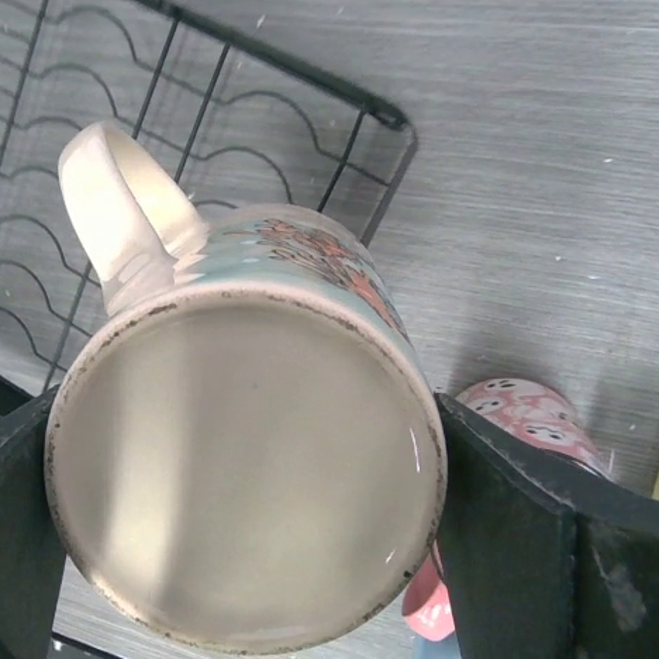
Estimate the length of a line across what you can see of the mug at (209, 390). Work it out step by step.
Actual span ≈ 6.4 cm
Opposite edges: (63, 383), (434, 401)
Apparent span = √((434 − 63)² + (401 − 383)²) = 371 px
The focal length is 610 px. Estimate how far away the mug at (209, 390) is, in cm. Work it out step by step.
Depth = focal length × actual span / apparent span = 610 × 6.4 / 371 = 10.5 cm
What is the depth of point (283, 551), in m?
0.109
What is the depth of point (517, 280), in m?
0.355
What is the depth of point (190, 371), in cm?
10.4
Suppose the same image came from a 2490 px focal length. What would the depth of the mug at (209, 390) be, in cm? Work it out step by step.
Depth = focal length × actual span / apparent span = 2490 × 6.4 / 371 = 43.0 cm
